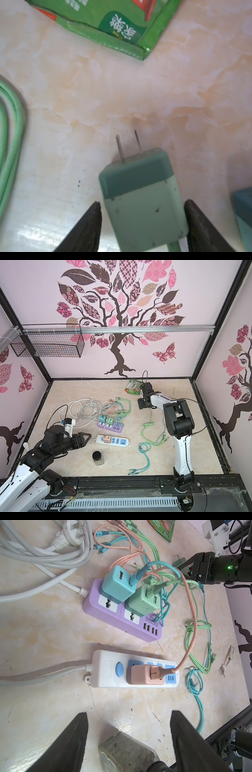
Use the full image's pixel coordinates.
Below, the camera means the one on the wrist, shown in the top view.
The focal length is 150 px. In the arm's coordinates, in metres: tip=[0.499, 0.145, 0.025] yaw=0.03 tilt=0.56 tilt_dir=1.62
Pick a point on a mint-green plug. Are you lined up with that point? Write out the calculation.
Mint-green plug: at (143, 205)
Spot straight below the gripper: (140, 208)
Gap right in the image: about 0.002 m
Gap up in the image: about 0.009 m
Image right, in the arm's axes = (cos(yaw), sin(yaw)) = (cos(0.03), sin(0.03)) = (1.000, 0.030)
Image up, in the arm's axes = (-sin(yaw), cos(yaw)) = (-0.030, 1.000)
Move = gap right * image right + gap up * image up = 0.002 * (1.000, 0.030) + 0.009 * (-0.030, 1.000) = (0.002, 0.009) m
Goal = tip + move = (0.499, 0.145) + (0.002, 0.009) = (0.501, 0.154) m
Distance to move = sqrt(0.002^2 + 0.009^2) = 0.009 m
Lined up (within 0.02 m)? 0.009 < 0.02, so yes
